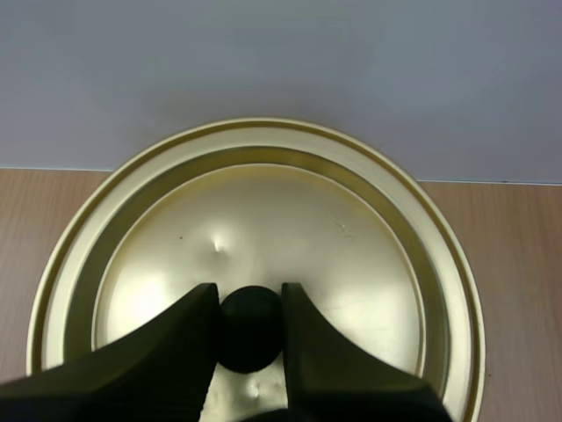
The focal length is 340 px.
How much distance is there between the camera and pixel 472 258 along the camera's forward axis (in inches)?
10.00

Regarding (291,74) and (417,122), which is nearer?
(291,74)

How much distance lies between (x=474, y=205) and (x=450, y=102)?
12.0 centimetres

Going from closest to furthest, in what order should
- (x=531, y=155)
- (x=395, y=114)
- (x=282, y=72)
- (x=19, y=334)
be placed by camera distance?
(x=282, y=72), (x=395, y=114), (x=531, y=155), (x=19, y=334)

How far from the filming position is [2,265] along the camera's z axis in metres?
0.270

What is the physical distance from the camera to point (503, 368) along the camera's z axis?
0.234 m

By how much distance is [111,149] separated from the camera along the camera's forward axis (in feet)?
0.808

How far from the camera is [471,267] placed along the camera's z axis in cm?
25.3

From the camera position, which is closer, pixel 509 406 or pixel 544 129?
pixel 544 129

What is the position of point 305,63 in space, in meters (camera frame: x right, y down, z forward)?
(0.008, -0.067, 0.155)

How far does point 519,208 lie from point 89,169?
1.144ft

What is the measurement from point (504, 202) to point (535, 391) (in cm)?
13.3

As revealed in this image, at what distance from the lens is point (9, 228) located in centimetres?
27.8

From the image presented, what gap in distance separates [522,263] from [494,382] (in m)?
0.088

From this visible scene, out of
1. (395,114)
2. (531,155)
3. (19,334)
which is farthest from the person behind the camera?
(19,334)

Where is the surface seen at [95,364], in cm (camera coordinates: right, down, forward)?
(-3.6, 2.9, 6.4)

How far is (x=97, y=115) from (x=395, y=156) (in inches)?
7.55

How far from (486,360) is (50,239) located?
34.2 cm

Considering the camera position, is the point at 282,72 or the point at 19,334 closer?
the point at 282,72

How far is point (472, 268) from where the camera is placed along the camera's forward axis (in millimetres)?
252

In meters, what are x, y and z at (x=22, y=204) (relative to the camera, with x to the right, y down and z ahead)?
(-0.222, -0.005, 0.283)

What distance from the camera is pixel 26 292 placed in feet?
0.863

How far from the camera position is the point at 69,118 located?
0.212m
